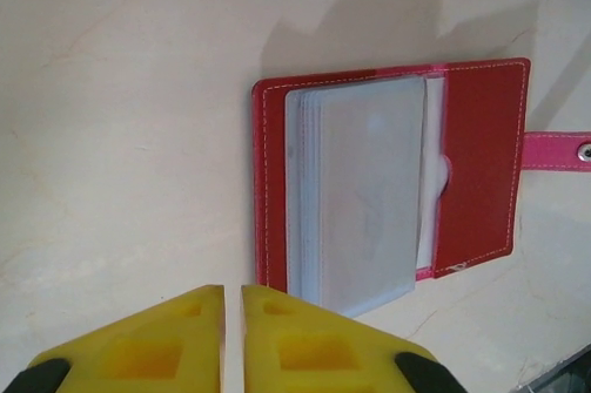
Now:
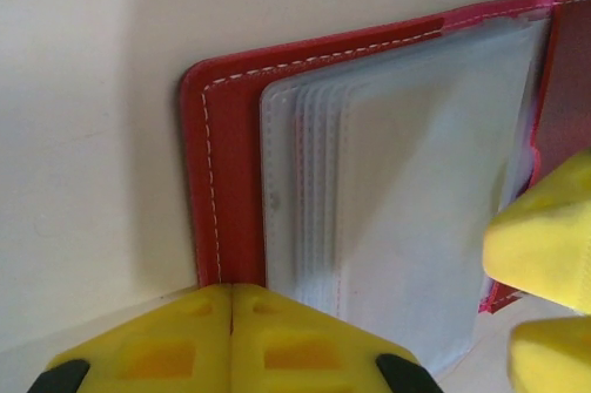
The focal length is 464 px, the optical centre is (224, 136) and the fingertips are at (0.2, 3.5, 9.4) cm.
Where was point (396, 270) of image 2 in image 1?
[361, 211]
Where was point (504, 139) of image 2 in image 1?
[415, 139]
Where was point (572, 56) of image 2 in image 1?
[459, 101]
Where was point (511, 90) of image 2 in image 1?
[417, 111]
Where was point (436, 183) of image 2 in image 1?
[379, 159]
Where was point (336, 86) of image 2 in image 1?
[317, 93]
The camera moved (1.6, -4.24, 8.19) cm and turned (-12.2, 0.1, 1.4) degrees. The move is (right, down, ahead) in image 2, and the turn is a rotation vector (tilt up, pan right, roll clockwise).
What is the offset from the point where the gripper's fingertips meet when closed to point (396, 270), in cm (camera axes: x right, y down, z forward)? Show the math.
Same point in image 1: (361, 211)
Lens distortion: small
With the camera's turn undone = (361, 211) rotated by (12.2, -0.1, -1.4) degrees = (359, 108)
Shift in y = 108 - 270 = -162 px
Pixels from centre = 108 - 136 = -28 px
Depth = (focal length × move down - pixels from centre × move ahead) / shift = (464 × (-4.24) - (-28) × 8.19) / (-162) = (-1967.36 - (-229.32)) / (-162) = -1738.04 / (-162) = 10.7 cm
Right of the camera = (x - centre x) × depth / focal length = (396 - 224) × 10.7 / 464 = 4.0 cm
Down from the camera = (y - centre y) × depth / focal length = (270 - 136) × 10.7 / 464 = 3.1 cm
Offset = (right, down, depth) - fingertips = (4.0, 3.1, 10.7) - (0.2, 3.5, 9.4) = (3.8, -0.4, 1.3) cm
Between the fingers? maybe
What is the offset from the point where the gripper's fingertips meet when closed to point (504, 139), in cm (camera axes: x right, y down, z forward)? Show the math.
Same point in image 1: (415, 139)
Lens distortion: small
With the camera's turn undone = (415, 139) rotated by (12.2, -0.1, -1.4) degrees = (417, 34)
Shift in y = 34 - 139 = -105 px
Pixels from centre = 34 - 136 = -102 px
Depth = (focal length × move down - pixels from centre × move ahead) / shift = (464 × (-4.24) - (-102) × 8.19) / (-105) = (-1967.36 - (-835.38)) / (-105) = -1131.98 / (-105) = 10.8 cm
Right of the camera = (x - centre x) × depth / focal length = (504 - 224) × 10.8 / 464 = 6.5 cm
Down from the camera = (y - centre y) × depth / focal length = (139 - 136) × 10.8 / 464 = 0.1 cm
Offset = (right, down, depth) - fingertips = (6.5, 0.1, 10.8) - (0.2, 3.5, 9.4) = (6.3, -3.4, 1.4) cm
Between the fingers? no
